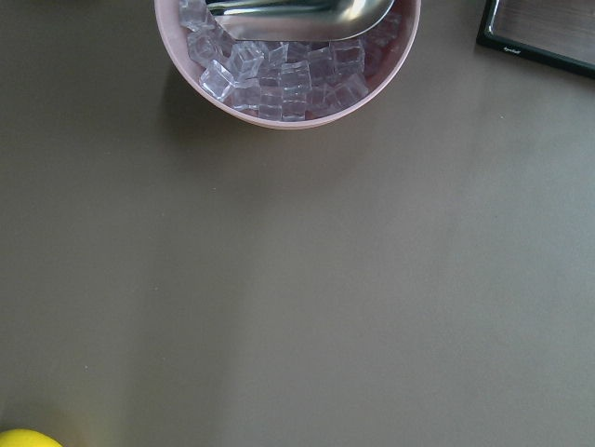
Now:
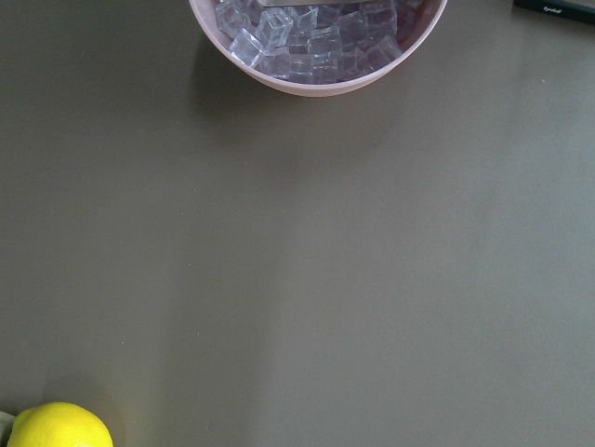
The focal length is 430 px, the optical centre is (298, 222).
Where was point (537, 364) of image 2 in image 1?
[492, 387]
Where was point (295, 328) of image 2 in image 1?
[261, 352]
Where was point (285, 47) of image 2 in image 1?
[256, 78]
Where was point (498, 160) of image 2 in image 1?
[459, 192]
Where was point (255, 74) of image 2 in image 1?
[223, 107]
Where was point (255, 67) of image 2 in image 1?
[225, 98]
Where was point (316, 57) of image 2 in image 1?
[286, 90]
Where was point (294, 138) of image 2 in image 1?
[263, 165]
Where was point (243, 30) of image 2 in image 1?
[213, 61]
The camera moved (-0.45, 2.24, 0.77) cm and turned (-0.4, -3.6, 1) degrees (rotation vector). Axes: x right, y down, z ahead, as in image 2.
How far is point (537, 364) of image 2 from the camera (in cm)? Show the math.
Same point in image 1: (492, 387)
Lens distortion: small
Without the rotation = (492, 387) rotated by (0.4, 3.6, -1) degrees = (528, 385)
Shift in y = 385 − 364 = 21 px
Pixels from centre = 385 − 222 = 163 px
Depth = (focal length × move down − pixels from centre × move ahead) ÷ shift = (430 × 2.24 − 163 × 0.77) ÷ 21 = (963.2 − 125.51) ÷ 21 = 837.69 ÷ 21 = 39.9 cm
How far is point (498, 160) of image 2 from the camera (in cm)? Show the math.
Same point in image 1: (459, 192)
Lens distortion: small
Without the rotation = (459, 192) rotated by (0.4, 3.6, -1) degrees = (490, 185)
Shift in y = 185 − 160 = 25 px
Pixels from centre = 185 − 222 = -37 px
Depth = (focal length × move down − pixels from centre × move ahead) ÷ shift = (430 × 2.24 − (-37) × 0.77) ÷ 25 = (963.2 − (-28.49)) ÷ 25 = 991.69 ÷ 25 = 39.7 cm
